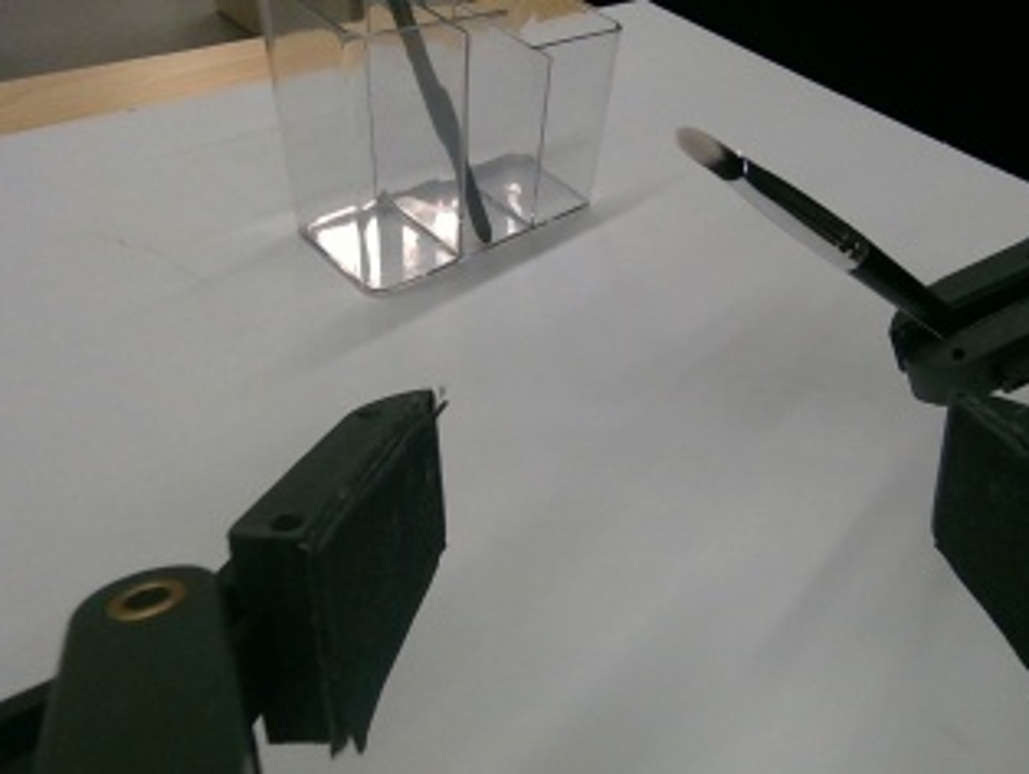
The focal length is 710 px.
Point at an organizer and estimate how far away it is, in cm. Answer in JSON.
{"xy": [440, 96], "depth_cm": 24.5}
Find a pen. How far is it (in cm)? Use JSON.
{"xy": [801, 218], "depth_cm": 12.5}
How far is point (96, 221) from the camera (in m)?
0.28
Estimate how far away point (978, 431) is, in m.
0.09
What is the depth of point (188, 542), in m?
0.20
